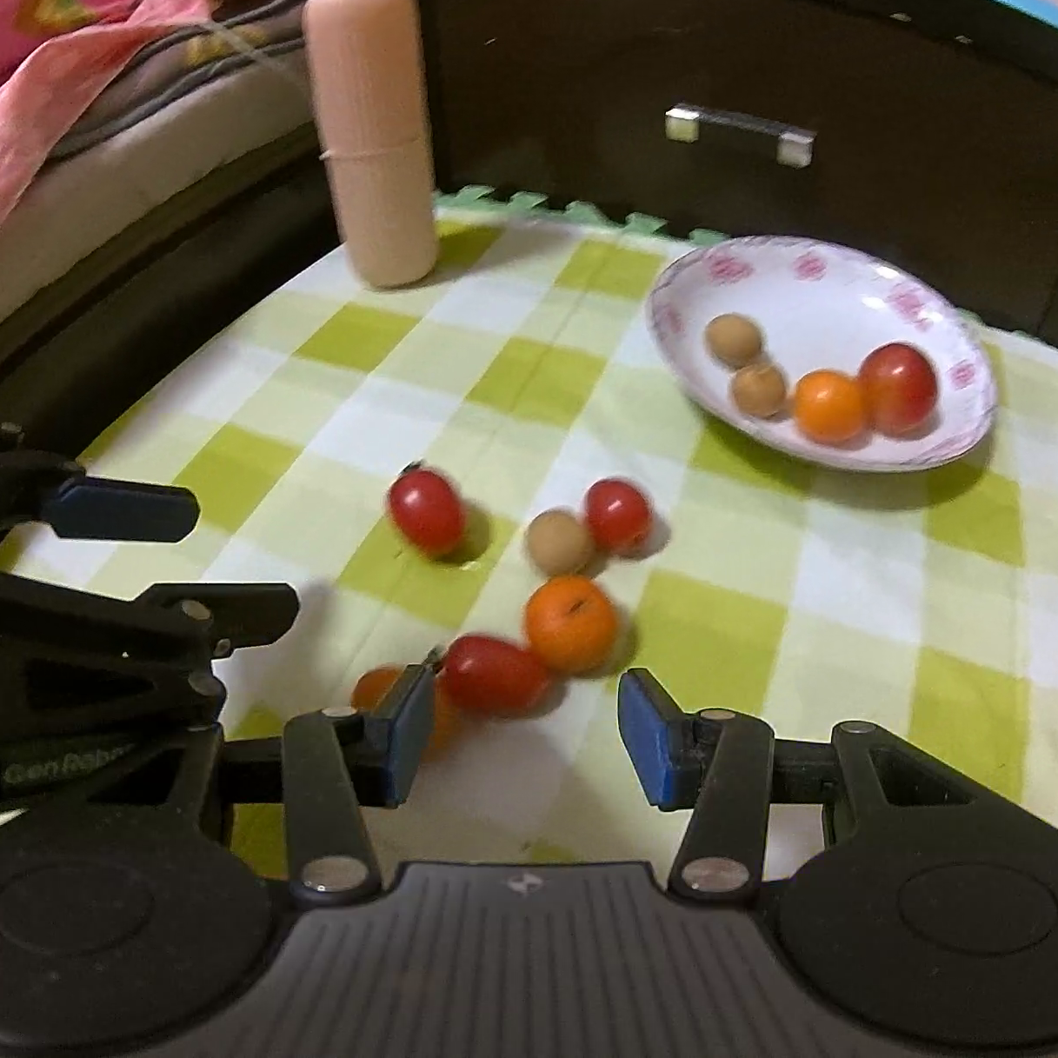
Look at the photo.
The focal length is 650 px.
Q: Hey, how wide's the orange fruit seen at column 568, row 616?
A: The orange fruit seen at column 568, row 616 has a width of 1.3 inches.
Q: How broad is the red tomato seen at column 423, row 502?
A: The true width of the red tomato seen at column 423, row 502 is 1.3 inches.
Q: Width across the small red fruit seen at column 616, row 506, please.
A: The small red fruit seen at column 616, row 506 is approximately 1.0 inches in width.
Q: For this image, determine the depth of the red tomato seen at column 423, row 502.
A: The z-distance from the camera to the red tomato seen at column 423, row 502 is 9.4 inches.
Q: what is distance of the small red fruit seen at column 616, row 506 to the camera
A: The small red fruit seen at column 616, row 506 sits 9.4 inches from the camera.
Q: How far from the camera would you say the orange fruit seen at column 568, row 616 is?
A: The camera's distance to the orange fruit seen at column 568, row 616 comes out to 8.2 inches.
